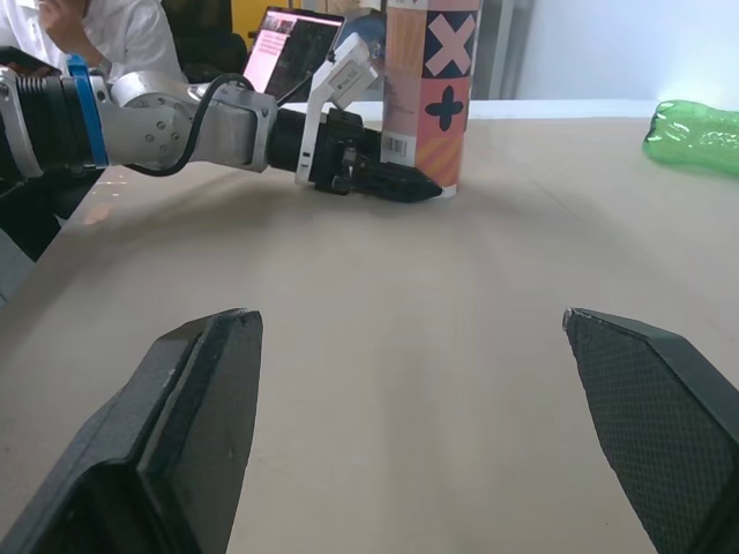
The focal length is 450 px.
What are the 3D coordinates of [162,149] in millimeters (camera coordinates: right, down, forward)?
(-155, -96, 331)

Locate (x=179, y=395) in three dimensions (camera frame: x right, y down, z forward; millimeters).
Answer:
(-27, 16, 62)

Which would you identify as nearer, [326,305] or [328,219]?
[326,305]

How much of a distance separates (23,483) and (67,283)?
0.136m

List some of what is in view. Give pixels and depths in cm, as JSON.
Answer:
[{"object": "tube", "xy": [425, 87], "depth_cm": 32.8}]

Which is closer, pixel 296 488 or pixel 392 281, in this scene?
pixel 296 488

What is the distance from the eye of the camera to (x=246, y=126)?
0.349 m

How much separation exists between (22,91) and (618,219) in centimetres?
43.0

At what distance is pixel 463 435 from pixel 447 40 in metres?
0.265

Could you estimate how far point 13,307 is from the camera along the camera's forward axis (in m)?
0.244

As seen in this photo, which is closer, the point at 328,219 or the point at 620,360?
the point at 620,360

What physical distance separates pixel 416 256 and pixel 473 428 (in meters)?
0.137

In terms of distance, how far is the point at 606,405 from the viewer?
0.284 feet

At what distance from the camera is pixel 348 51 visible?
0.321m

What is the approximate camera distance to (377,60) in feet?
1.099

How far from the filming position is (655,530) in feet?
0.233

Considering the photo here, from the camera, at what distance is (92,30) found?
96.8 cm

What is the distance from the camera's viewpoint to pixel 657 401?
70 mm
